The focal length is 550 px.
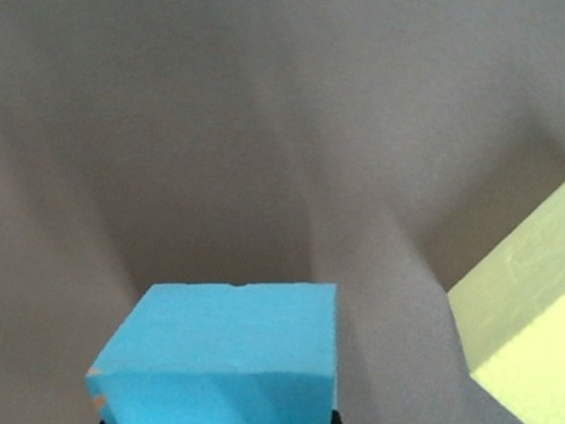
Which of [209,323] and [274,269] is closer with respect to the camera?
[209,323]

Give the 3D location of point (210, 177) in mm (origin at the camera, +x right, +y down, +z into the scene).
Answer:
(-28, -13, 210)

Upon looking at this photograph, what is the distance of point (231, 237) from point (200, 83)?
58mm

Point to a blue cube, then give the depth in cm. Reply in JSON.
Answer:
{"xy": [217, 417], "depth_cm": 12.8}

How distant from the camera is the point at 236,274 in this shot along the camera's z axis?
21.5 cm

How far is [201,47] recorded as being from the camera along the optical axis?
0.202 metres

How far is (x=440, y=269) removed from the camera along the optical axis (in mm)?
201

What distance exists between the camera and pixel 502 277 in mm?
172

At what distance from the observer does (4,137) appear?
221 millimetres

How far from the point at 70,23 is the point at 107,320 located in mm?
119

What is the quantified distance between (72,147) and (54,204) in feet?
0.083

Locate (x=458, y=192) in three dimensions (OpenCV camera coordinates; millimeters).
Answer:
(61, -7, 196)

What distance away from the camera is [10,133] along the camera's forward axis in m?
0.220

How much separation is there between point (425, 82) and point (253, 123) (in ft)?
0.201

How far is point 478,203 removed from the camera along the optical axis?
0.195 m

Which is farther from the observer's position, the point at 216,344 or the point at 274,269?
the point at 274,269

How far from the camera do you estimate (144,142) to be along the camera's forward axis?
21.2 cm

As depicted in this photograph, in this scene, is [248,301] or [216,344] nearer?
[216,344]
